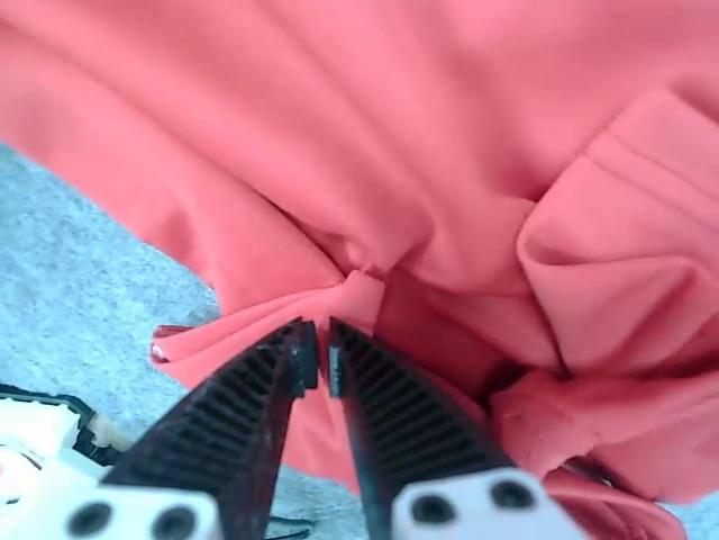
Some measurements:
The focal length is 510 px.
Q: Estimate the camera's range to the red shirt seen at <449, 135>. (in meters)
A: That's 0.11 meters.
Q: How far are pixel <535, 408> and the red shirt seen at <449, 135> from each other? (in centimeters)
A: roughly 7 centimeters
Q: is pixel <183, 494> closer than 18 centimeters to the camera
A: Yes.
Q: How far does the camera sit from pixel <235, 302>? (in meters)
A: Estimated at 0.15 meters.
